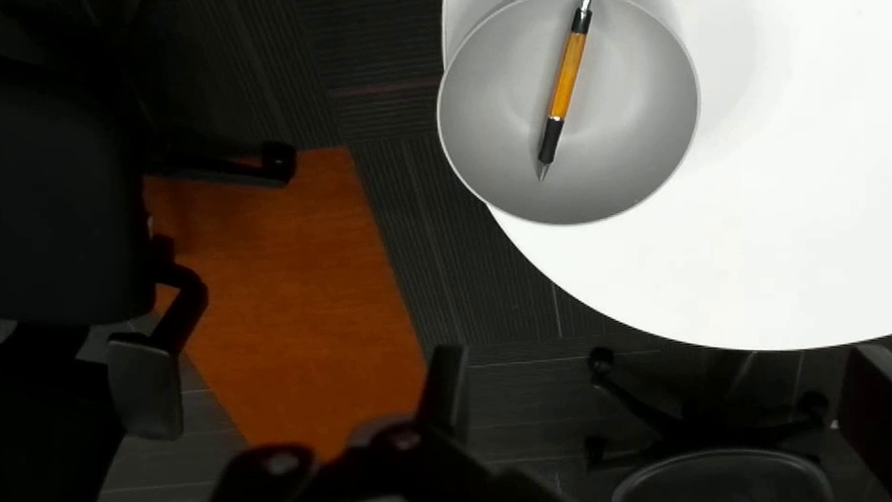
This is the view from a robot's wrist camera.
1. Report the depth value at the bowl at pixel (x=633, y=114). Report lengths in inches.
20.3 in
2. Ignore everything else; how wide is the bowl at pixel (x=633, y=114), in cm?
16.7 cm
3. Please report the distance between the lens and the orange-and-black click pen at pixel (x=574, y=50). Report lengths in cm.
47.1 cm
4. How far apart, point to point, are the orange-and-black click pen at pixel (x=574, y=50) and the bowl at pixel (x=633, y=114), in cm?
7.1 cm
